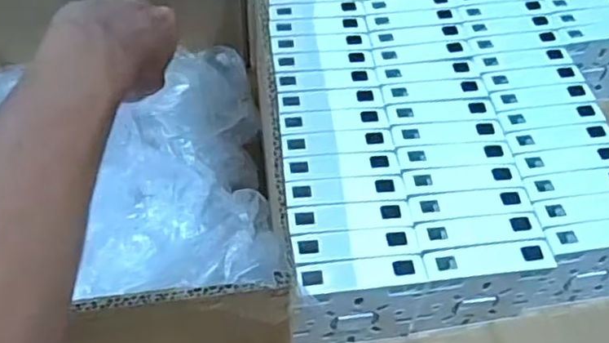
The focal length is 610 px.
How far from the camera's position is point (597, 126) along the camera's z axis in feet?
1.500

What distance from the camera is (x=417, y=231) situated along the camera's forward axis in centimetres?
40.0

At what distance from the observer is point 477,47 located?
1.674 ft

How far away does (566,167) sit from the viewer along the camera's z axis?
0.436 meters

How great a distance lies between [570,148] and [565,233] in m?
0.075

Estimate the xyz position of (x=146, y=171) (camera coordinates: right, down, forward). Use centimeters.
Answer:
(-12.0, -0.1, 46.6)

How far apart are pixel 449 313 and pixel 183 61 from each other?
0.313 metres

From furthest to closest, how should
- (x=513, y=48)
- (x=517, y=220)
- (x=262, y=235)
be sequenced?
(x=513, y=48)
(x=517, y=220)
(x=262, y=235)

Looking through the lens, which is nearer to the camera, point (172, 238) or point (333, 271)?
point (333, 271)

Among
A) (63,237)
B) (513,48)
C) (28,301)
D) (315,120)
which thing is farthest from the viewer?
(513,48)

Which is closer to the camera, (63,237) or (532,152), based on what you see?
(63,237)

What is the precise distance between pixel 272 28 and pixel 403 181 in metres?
0.187

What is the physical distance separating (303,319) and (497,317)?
0.492ft

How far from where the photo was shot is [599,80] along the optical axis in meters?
0.569

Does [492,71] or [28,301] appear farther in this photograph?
[492,71]

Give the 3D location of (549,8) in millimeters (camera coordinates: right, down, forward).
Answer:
(226, -150, 543)

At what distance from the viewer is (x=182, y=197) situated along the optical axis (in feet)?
1.532

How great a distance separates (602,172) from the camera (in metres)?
0.434

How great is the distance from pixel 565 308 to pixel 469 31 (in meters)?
0.242

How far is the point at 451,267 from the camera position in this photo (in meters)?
0.388

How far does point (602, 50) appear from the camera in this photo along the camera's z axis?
533 millimetres

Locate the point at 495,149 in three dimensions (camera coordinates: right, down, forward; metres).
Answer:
(0.141, -0.017, 0.443)

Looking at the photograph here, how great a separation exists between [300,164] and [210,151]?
10.8cm
